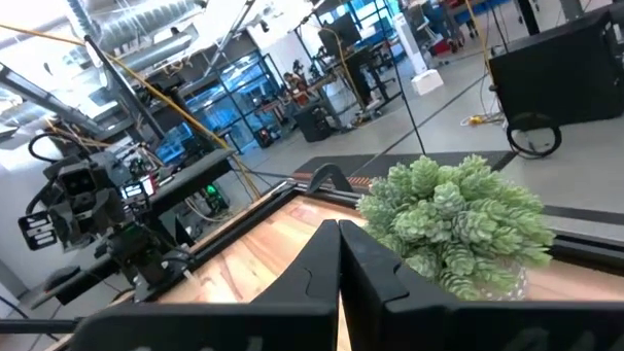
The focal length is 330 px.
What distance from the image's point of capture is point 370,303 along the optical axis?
0.231 ft

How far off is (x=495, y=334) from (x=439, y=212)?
0.208 meters

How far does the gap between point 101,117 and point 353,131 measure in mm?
3555

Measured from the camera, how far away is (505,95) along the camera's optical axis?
214.9 centimetres

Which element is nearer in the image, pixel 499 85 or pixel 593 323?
pixel 593 323

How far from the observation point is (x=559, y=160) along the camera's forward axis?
181.7 cm

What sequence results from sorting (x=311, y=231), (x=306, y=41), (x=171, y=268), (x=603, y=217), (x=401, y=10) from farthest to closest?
(x=306, y=41), (x=401, y=10), (x=603, y=217), (x=171, y=268), (x=311, y=231)

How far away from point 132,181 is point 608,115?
2.414 metres

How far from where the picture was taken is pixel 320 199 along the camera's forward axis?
71.2 cm

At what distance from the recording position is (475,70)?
4061mm

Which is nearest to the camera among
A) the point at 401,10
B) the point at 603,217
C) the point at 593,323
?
the point at 593,323

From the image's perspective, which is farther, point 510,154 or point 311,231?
point 510,154

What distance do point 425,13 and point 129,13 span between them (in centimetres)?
404.7

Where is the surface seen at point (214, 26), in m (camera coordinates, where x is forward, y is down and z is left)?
(4.975, -2.253, 1.470)

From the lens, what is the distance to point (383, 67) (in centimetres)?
484.4

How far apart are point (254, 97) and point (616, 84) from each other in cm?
452.9

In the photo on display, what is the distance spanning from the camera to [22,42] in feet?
11.220

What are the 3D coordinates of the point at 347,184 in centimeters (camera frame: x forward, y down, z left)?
(78.0, 2.2, -8.2)

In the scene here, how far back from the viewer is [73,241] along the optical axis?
1.689 ft

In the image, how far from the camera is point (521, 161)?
1995 millimetres

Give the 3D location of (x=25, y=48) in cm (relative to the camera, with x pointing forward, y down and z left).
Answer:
(347.2, -134.9, 305.4)

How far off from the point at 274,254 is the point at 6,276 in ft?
19.561
